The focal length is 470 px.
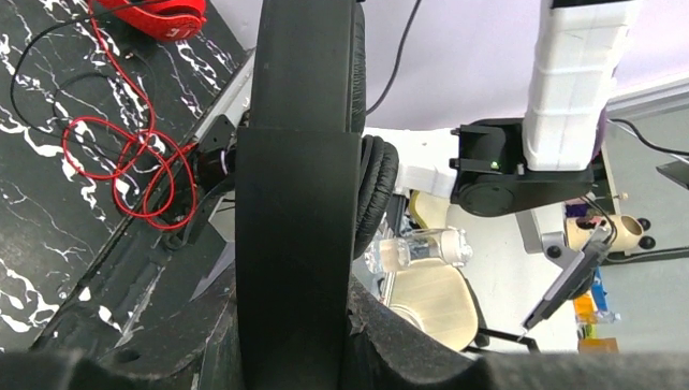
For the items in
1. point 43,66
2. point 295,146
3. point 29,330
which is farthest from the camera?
point 43,66

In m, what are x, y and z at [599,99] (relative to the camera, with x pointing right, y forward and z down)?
(0.211, 0.407, -0.079)

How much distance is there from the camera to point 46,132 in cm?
43.6

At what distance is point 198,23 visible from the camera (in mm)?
565

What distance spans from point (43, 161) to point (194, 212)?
194 millimetres

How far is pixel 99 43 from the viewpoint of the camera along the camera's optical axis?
1.681ft

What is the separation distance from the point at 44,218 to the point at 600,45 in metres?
0.50

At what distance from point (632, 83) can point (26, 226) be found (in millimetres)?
796

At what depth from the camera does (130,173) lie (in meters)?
0.51

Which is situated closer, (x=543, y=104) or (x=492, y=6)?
(x=543, y=104)

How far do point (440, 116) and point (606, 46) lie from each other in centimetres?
45.8

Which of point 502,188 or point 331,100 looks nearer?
point 331,100

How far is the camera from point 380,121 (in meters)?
0.85

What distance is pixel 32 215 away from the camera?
0.41 m

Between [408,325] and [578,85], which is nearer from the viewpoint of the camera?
[408,325]

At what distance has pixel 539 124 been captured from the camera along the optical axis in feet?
1.44

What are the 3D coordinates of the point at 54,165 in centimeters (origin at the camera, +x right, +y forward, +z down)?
(-29.1, 43.7, -2.9)

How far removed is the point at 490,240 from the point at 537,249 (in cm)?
176.2

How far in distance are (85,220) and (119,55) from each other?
0.689 ft

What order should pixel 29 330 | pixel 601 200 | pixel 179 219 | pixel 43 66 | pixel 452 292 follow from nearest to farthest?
pixel 29 330 → pixel 43 66 → pixel 179 219 → pixel 452 292 → pixel 601 200

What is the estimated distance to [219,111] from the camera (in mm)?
671

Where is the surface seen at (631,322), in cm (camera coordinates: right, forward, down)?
(152.6, 260.6, 68.5)

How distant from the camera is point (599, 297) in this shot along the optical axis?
2.62 m
